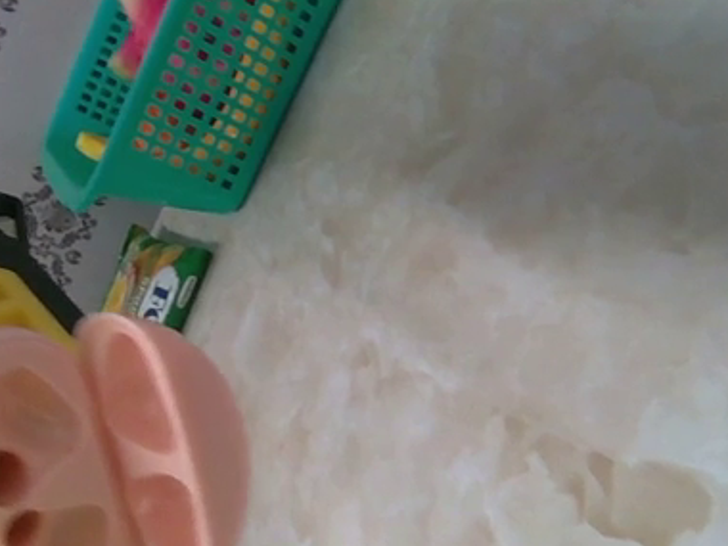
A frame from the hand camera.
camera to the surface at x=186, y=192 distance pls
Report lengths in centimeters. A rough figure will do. 47
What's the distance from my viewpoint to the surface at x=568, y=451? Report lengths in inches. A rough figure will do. 9
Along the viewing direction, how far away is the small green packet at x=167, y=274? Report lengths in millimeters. 514
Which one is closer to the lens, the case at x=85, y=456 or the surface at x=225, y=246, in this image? case at x=85, y=456
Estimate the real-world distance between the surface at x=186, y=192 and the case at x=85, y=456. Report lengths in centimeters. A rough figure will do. 38
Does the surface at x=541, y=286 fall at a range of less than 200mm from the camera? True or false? False
